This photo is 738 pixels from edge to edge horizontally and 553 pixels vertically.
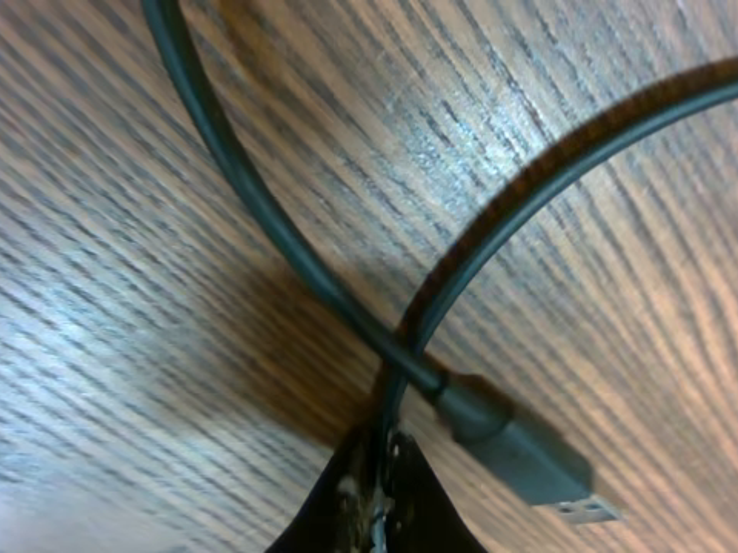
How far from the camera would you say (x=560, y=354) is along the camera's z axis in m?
0.094

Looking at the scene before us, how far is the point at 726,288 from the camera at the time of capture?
93 mm

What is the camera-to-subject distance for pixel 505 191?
0.265 ft

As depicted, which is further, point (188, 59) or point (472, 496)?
point (472, 496)

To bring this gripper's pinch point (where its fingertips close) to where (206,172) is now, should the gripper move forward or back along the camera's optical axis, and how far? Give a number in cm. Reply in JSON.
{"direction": "back", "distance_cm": 2.0}

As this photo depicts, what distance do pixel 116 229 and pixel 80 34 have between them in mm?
27

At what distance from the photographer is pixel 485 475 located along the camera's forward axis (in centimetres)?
10.2

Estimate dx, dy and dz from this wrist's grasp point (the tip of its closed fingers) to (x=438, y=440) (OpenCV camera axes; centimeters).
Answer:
(1.2, -0.2, 0.2)

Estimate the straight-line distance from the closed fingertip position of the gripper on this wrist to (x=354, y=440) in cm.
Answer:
1.3

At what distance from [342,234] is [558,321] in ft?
0.143

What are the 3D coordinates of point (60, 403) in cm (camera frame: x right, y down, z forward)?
(-5.2, 2.1, 8.5)

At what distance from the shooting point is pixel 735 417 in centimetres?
10.5

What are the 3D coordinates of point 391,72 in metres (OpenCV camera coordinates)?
(0.003, -0.030, 0.073)

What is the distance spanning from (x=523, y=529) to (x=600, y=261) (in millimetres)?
63

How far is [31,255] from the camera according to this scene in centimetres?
7.7

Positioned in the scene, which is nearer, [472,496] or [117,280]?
[117,280]

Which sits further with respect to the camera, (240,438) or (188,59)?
(240,438)

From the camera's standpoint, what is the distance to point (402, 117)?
0.076 m

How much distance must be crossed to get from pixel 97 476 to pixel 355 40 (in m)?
0.087

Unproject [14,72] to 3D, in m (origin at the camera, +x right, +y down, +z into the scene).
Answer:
(-0.048, -0.027, 0.068)

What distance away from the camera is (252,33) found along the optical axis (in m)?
0.069

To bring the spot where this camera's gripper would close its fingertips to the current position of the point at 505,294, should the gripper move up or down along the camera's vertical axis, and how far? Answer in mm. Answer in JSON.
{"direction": "up", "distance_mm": 31}

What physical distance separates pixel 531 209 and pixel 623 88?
0.024 m

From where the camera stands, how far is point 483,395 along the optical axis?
9.3 centimetres

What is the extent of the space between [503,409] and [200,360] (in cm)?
5.6
